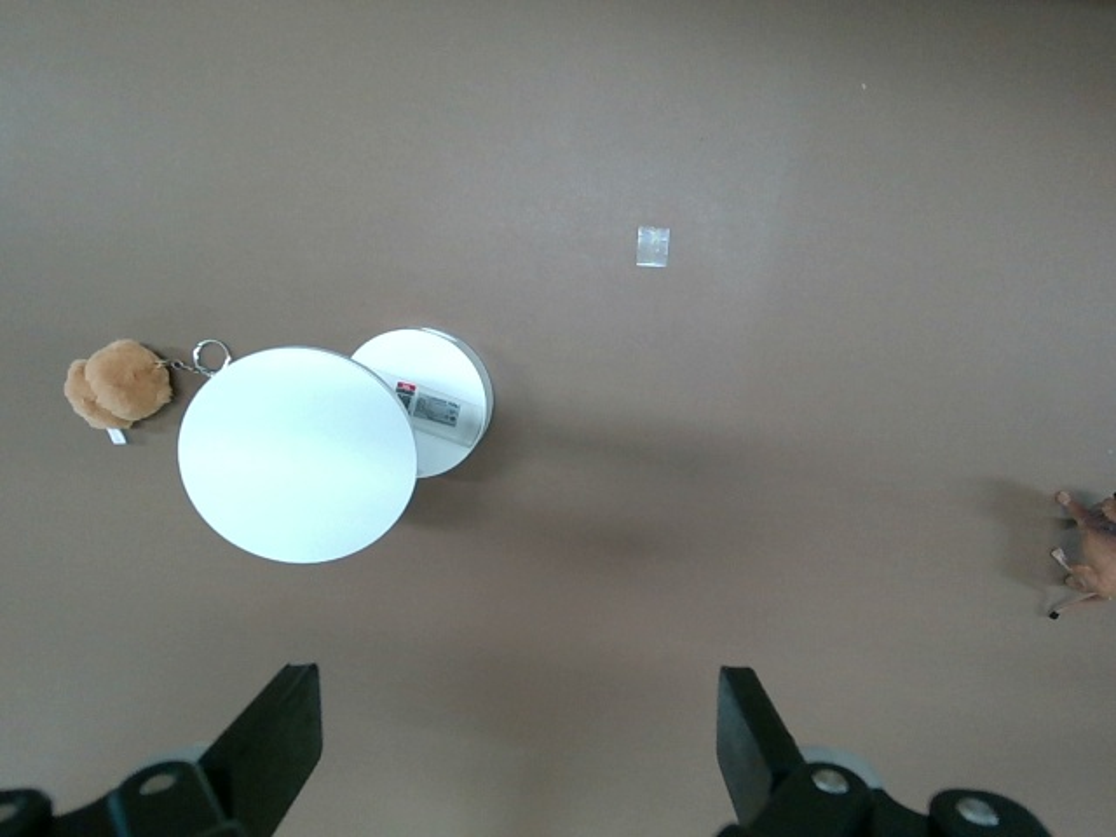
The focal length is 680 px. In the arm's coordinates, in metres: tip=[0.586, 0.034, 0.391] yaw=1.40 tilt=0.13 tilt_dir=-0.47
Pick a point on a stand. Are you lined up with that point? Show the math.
Stand: at (297, 454)
Where the gripper would land: (569, 398)
Gap right in the image ≈ -0.133 m
Gap up in the image ≈ 0.011 m (measured parallel to the ground, though from here the point appears below the landing spot)
Image right, in the arm's axes = (cos(yaw), sin(yaw)) = (cos(1.40), sin(1.40)) = (0.170, 0.985)
Image up, in the arm's axes = (-sin(yaw), cos(yaw)) = (-0.985, 0.170)
Move = gap right · image right + gap up · image up = -0.133 · (0.170, 0.985) + 0.011 · (-0.985, 0.170) = (-0.033, -0.129) m
Goal = tip + move = (0.586, 0.034) + (-0.033, -0.129) = (0.553, -0.095) m
Length of the move = √((-0.033)² + (-0.129)²) = 0.133 m
Lined up (within 0.02 m)? 0.133 ≥ 0.02, so no
